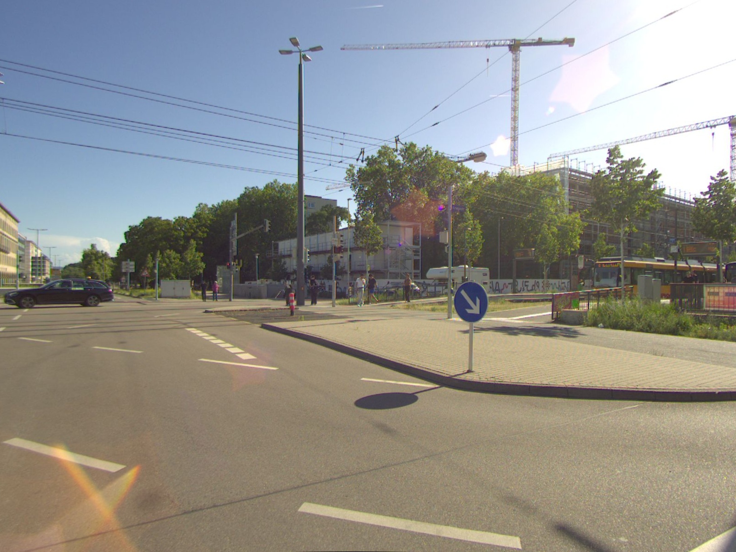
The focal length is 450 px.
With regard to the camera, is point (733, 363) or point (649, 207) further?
point (649, 207)

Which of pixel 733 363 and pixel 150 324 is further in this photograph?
pixel 150 324

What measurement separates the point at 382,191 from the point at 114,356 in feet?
192

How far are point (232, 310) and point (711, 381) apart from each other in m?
15.5

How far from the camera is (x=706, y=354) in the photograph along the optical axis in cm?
886

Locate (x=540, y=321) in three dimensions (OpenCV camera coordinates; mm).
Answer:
(5452, 1390, 14464)

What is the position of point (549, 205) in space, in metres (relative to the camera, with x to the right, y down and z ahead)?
(26.88, -10.10, 68.34)

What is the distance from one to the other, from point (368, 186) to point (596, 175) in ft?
177

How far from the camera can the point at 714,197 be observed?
73.3 ft

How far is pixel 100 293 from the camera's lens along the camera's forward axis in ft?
81.6

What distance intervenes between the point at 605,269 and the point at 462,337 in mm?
31218

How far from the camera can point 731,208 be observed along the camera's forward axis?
866 inches

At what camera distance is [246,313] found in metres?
16.5

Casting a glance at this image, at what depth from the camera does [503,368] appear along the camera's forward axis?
679 cm

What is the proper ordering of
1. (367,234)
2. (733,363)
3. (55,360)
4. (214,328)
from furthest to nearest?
(367,234), (214,328), (733,363), (55,360)

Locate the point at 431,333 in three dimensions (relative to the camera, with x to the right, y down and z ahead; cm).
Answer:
(139, 121, 1004)

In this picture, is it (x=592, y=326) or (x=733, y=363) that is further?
(x=592, y=326)

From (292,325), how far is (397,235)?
4261 cm

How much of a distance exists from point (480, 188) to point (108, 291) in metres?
56.8

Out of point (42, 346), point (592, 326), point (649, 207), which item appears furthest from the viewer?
point (649, 207)

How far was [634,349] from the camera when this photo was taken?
8.53m

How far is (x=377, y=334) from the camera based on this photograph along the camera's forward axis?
32.4 feet

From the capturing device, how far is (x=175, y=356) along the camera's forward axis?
24.6 feet
